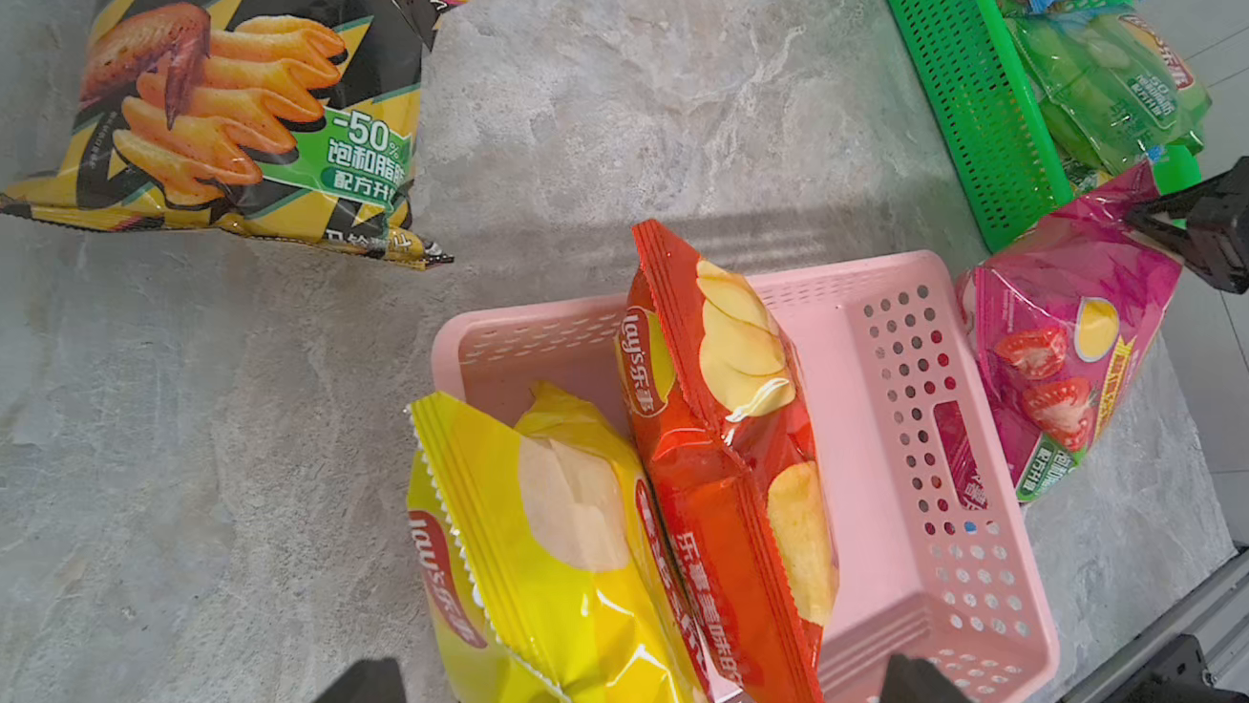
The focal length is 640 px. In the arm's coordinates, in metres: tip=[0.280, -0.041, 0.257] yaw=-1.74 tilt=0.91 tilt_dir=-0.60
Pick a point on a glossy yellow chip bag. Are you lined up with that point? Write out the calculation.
Glossy yellow chip bag: pixel (567, 636)
Going straight down, the gripper lands at: (501, 630)
Gap right in the picture ~ 0.015 m
Gap up in the picture ~ -0.001 m
Picture right, in the arm's axes = (cos(yaw), sin(yaw)) = (cos(-1.74), sin(-1.74)) = (-0.168, -0.986)
Picture up, in the arm's axes = (-sin(yaw), cos(yaw)) = (0.986, -0.168)
Move = gap right * picture right + gap up * picture up = 0.015 * (-0.168, -0.986) + (-0.001) * (0.986, -0.168) = (-0.004, -0.015) m
Target = tip + move = (0.280, -0.041) + (-0.004, -0.015) = (0.276, -0.056) m
Distance to move = sqrt((-0.004)**2 + (-0.015)**2) = 0.016 m
Lined up (within 0.02 m)? 0.016 < 0.02, so yes
